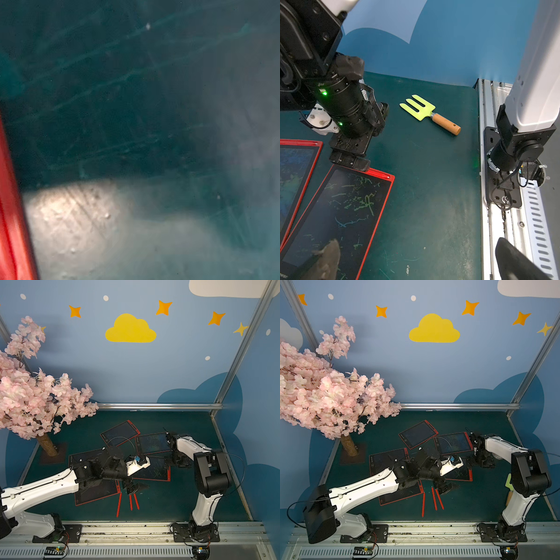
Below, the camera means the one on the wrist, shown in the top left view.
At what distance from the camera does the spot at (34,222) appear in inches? roughly 3.4 inches
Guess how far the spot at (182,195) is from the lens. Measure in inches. roughly 3.6 inches
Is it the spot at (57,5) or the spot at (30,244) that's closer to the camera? the spot at (57,5)
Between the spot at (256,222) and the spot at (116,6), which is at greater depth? the spot at (256,222)
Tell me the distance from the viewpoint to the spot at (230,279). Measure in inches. roughly 4.3 inches
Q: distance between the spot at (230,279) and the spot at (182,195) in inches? roughly 1.7 inches
